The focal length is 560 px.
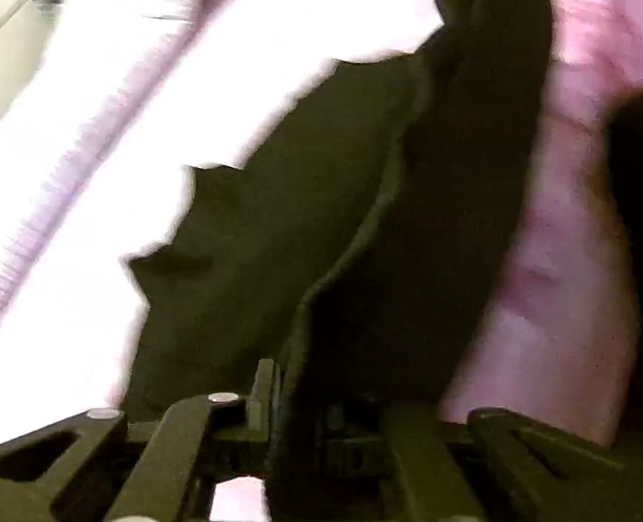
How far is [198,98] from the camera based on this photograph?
0.86 metres

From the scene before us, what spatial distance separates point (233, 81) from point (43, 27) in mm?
1887

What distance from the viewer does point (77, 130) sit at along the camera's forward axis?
0.92m

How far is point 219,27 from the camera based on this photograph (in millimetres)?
1012

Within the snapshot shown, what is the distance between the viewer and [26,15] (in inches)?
82.01

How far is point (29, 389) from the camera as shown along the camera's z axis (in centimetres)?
65.5

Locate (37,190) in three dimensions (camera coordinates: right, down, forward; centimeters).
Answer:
(-49.1, -12.0, 87.4)

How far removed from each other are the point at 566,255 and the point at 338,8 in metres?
0.57

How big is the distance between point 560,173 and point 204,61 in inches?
28.22

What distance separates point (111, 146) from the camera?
3.117 ft

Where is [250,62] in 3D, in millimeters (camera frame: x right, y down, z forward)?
(-110, -312, 837)

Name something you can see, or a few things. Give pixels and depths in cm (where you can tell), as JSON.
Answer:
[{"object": "white-and-pink striped blanket", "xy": [70, 181], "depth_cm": 91.2}, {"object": "pink bed cover", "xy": [591, 210], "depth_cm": 44.3}, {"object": "black garment", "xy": [366, 181]}]

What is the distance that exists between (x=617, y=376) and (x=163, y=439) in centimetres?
56.7

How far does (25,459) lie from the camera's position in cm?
8.0

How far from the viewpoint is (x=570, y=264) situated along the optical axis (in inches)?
16.27
